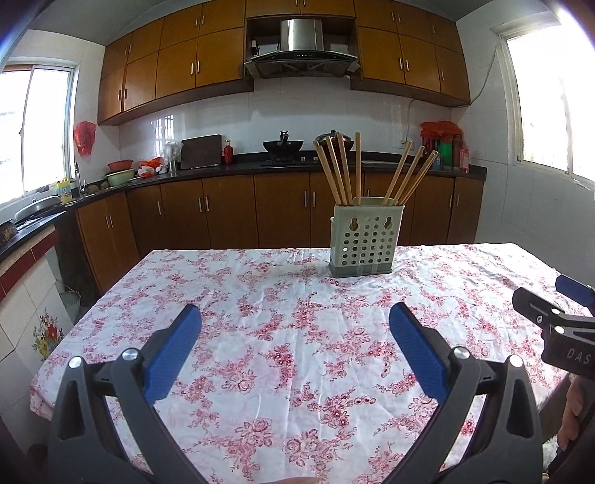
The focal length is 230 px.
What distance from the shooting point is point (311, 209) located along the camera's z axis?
1.54 m

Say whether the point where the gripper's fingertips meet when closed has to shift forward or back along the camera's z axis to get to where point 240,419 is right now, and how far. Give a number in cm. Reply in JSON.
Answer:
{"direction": "forward", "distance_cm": 4.1}

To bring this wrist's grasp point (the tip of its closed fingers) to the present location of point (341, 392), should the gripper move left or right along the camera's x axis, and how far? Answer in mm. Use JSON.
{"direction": "right", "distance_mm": 49}

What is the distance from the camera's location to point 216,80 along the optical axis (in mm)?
1346

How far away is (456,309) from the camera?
11.99 inches

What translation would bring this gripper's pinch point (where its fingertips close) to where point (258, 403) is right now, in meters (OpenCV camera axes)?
(-0.039, 0.131, 0.061)

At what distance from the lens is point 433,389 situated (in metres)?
0.06

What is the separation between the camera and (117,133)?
5.669ft

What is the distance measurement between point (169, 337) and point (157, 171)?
90.27 inches

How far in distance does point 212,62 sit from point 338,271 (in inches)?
72.23

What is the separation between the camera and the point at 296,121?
181.0 cm

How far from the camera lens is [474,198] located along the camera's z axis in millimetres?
1470

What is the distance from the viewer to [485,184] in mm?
1410

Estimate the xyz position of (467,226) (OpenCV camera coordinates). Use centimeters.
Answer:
(147.5, -14.5, 156.5)

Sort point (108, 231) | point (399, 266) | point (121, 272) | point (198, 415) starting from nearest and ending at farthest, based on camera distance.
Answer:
point (198, 415) → point (399, 266) → point (108, 231) → point (121, 272)

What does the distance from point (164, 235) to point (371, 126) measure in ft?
6.62

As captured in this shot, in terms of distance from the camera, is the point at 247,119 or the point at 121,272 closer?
the point at 121,272

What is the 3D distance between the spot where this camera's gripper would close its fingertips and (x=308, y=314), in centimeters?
21.2

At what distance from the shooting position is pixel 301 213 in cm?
155.1

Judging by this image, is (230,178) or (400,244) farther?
(400,244)

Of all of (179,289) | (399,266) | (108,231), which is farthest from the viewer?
(108,231)

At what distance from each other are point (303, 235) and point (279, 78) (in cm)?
142.5

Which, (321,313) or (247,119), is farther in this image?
(247,119)

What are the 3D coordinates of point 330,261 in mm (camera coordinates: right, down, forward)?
(69, 38, 456)

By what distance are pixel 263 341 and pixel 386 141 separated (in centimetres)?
210.2

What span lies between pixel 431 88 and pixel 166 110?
246.3 cm

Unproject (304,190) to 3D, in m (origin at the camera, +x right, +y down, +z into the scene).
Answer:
(0.055, -0.346, 1.492)
